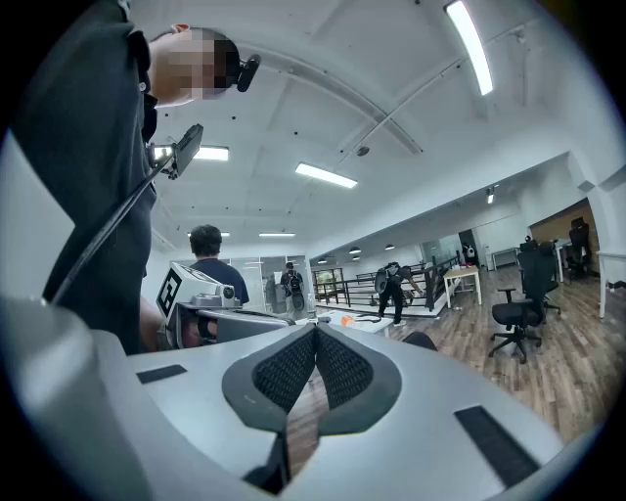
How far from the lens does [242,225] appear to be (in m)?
4.99

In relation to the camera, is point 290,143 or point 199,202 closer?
point 290,143

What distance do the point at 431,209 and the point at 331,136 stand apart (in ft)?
7.77

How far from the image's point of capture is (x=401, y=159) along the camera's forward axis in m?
2.77

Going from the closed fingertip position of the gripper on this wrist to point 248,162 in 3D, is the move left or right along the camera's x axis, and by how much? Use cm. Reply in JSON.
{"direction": "left", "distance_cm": 138.1}

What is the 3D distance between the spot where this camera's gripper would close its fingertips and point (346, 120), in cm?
293.9

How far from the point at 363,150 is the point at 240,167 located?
2454 millimetres

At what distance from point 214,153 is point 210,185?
2.07 meters

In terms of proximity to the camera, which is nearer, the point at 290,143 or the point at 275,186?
the point at 290,143

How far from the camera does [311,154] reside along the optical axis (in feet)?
8.66

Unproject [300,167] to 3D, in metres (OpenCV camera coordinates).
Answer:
(-0.235, -1.217, 1.952)

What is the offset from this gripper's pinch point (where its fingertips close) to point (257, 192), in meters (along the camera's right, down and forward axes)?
(-1.564, -1.638, 3.488)

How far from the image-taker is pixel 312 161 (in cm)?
285.6

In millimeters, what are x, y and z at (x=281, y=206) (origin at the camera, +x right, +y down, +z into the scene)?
(-1144, -1441, 4522)

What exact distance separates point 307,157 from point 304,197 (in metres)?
1.51

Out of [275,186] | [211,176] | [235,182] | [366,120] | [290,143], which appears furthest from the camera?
[275,186]

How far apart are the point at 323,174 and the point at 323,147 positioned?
2.834ft

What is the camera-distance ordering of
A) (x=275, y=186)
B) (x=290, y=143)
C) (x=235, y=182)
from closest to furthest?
1. (x=290, y=143)
2. (x=235, y=182)
3. (x=275, y=186)

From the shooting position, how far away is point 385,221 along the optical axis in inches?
129.85

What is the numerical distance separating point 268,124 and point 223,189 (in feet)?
6.87

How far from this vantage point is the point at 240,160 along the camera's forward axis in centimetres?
247.7

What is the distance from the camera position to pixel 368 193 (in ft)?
12.02

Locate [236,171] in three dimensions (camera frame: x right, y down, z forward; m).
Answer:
(-1.754, -1.745, 2.734)

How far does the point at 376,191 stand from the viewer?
3.46 meters

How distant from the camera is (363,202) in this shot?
383.5cm

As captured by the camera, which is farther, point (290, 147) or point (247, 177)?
point (247, 177)
